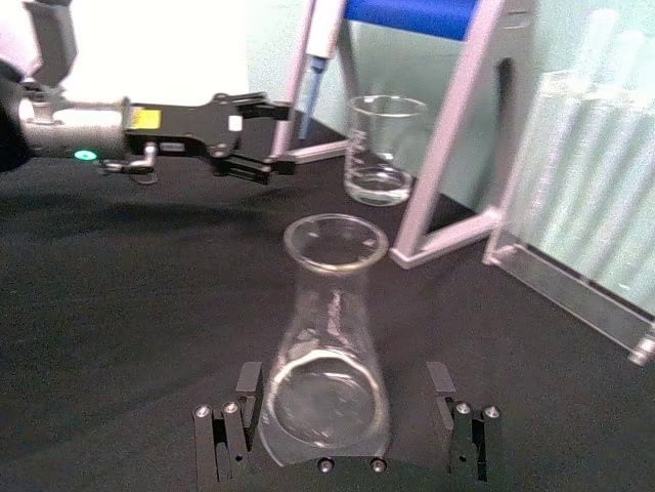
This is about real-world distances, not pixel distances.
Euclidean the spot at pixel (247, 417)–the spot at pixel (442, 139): 12 inches
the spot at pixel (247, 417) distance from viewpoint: 5 inches
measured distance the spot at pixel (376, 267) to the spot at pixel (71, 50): 12 inches
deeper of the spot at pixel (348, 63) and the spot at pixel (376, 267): the spot at pixel (348, 63)
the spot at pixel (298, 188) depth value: 21 inches
